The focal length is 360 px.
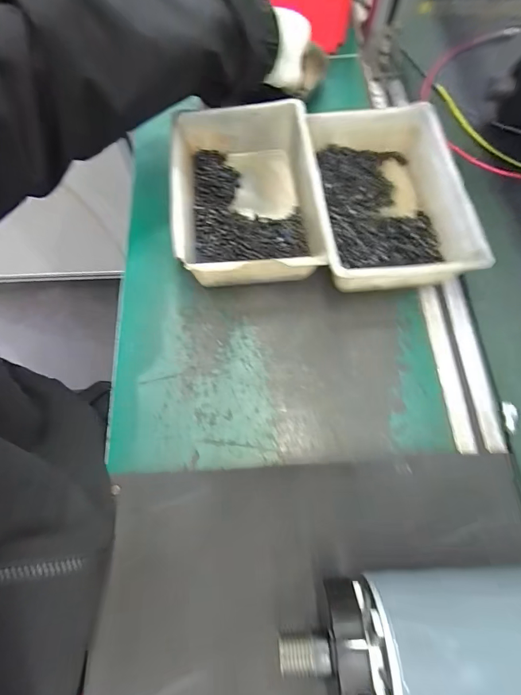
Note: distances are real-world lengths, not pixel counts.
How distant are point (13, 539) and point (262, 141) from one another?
0.43 meters

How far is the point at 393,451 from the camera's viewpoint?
299mm

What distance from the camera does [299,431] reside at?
1.024 feet

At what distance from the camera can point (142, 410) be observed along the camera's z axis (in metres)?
0.32

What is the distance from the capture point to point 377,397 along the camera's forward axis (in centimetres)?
31.8

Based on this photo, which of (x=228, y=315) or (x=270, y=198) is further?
(x=270, y=198)

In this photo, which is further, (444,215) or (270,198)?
(270,198)

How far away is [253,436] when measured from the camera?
31.2cm

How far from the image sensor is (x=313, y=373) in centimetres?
33.0

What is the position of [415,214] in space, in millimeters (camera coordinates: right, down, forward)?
(166, -142, 382)

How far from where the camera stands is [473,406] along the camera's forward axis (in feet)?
1.03

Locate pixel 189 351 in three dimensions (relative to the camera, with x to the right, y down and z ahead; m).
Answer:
(-0.068, 0.004, 0.339)

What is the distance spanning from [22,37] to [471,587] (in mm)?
479

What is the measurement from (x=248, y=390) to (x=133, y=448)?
11.1 centimetres

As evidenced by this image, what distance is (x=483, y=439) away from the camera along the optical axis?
0.30 m

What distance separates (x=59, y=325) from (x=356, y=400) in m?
1.10

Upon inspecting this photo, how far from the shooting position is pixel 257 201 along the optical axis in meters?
0.40

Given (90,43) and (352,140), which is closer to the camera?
(90,43)

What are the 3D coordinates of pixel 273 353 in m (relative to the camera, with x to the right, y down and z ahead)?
(0.012, 0.006, 0.337)

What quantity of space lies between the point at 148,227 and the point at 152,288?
0.257ft

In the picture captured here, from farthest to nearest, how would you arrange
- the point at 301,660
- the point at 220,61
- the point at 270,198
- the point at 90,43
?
the point at 270,198
the point at 220,61
the point at 90,43
the point at 301,660

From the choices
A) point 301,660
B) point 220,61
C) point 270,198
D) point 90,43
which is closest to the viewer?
point 301,660

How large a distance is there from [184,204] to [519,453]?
0.38 meters
